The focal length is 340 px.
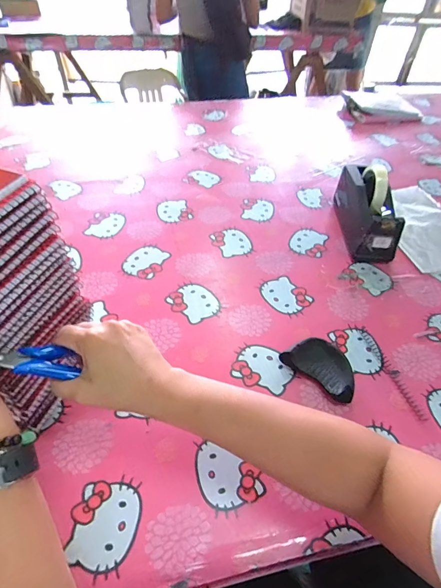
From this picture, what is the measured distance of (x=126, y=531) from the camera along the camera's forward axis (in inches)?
14.28

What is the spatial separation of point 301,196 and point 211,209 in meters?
0.215

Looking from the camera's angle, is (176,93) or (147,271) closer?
(147,271)

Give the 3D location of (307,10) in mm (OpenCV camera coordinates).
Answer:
(452, -1478, 1779)

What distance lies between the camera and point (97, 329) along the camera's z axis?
0.293m

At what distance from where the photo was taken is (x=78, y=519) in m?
0.366

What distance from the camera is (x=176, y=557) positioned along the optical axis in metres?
0.350

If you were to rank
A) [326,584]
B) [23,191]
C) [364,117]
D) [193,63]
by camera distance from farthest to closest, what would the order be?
[193,63] > [364,117] > [326,584] > [23,191]

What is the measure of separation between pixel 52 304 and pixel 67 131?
0.797m

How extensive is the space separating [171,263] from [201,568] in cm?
44.1

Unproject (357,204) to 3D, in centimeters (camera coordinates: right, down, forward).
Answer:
(25.5, -16.6, 63.4)

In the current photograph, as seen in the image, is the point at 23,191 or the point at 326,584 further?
the point at 326,584

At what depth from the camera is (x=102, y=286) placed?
58.2 centimetres

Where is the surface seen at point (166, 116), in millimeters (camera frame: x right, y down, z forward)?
(-170, -558, 1073)

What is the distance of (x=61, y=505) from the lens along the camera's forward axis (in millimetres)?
373

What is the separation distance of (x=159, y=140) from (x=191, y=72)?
3.352 feet

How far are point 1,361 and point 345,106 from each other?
1218mm

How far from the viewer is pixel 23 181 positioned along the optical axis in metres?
0.290

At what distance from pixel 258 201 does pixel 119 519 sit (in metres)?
0.623

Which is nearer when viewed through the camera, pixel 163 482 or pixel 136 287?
pixel 163 482

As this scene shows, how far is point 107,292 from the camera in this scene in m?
0.575

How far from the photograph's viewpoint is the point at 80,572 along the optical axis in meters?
0.338

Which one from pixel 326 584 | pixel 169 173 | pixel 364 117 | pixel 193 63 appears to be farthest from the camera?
pixel 193 63
